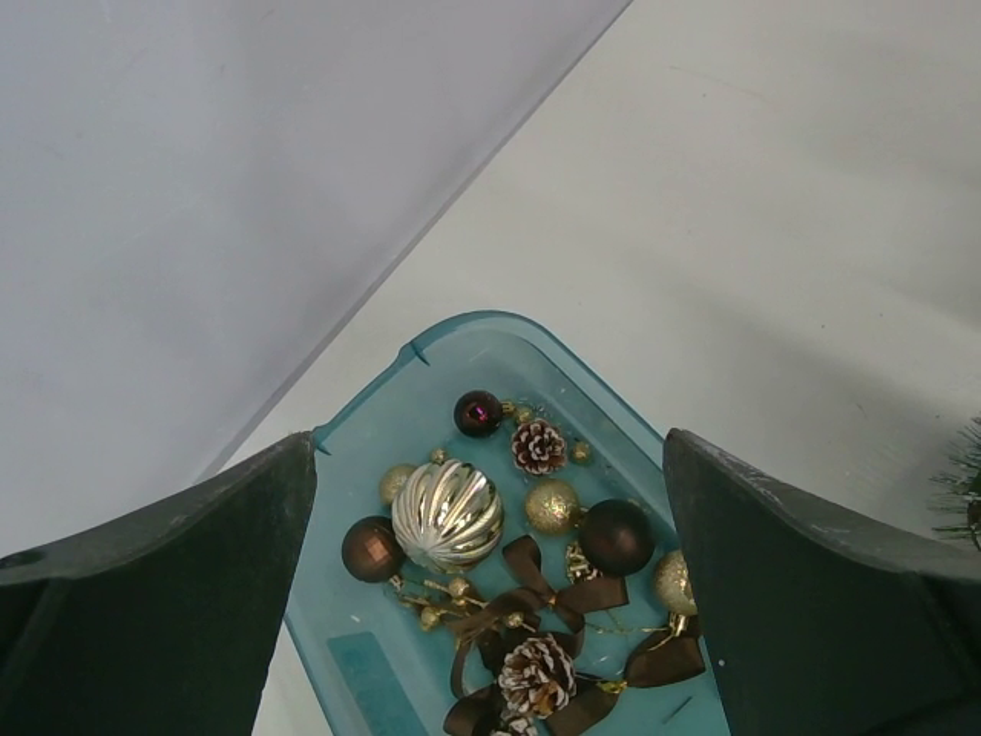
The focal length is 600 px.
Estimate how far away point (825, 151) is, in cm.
45.8
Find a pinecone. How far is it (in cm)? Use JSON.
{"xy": [537, 681], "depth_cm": 35.2}
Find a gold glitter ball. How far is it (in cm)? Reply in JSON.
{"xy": [554, 512], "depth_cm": 39.5}
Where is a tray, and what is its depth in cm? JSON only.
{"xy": [376, 667], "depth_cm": 39.1}
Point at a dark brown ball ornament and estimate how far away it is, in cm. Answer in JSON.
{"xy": [373, 555], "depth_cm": 42.2}
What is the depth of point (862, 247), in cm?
41.9
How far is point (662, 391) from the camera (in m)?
0.433
